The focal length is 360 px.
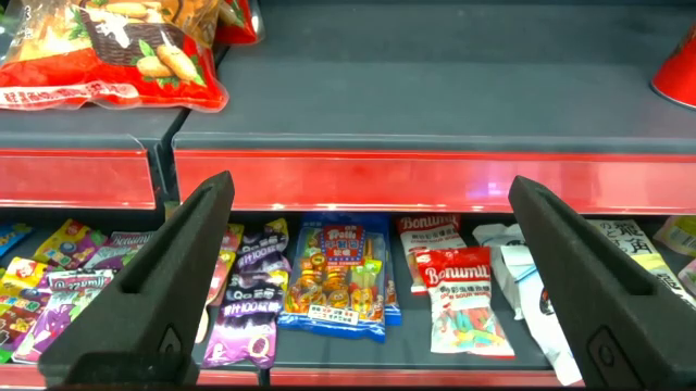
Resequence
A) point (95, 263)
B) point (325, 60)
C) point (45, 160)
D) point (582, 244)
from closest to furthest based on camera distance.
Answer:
point (582, 244), point (45, 160), point (325, 60), point (95, 263)

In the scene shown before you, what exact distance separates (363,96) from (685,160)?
0.698ft

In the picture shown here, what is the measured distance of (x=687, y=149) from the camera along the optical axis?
229mm

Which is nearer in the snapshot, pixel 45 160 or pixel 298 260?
pixel 45 160

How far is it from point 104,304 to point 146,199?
0.593 ft

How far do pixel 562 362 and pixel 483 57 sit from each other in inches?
16.41

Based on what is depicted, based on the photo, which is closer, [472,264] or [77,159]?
[77,159]

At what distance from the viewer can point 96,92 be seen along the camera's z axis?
246mm

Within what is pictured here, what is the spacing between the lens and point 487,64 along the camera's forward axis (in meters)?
0.316

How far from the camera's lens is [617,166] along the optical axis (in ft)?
0.718

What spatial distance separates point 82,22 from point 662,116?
415mm

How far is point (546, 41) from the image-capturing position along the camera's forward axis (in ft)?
1.169

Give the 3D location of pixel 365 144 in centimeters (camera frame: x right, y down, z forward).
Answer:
(1.3, -3.4, 22.0)

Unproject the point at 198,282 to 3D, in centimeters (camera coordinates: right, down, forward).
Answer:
(-4.0, 2.2, 9.5)

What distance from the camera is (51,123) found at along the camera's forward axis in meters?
0.232

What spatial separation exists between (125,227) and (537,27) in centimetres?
74.4

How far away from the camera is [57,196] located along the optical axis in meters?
0.229

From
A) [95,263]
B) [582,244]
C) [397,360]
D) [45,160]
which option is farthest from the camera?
[95,263]

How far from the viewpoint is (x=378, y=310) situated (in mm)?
527

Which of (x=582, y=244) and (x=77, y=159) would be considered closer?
(x=582, y=244)

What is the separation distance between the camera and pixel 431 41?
353 millimetres

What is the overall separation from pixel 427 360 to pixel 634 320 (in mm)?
478

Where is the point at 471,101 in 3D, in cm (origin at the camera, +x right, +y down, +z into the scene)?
(9.5, -7.5, 26.7)
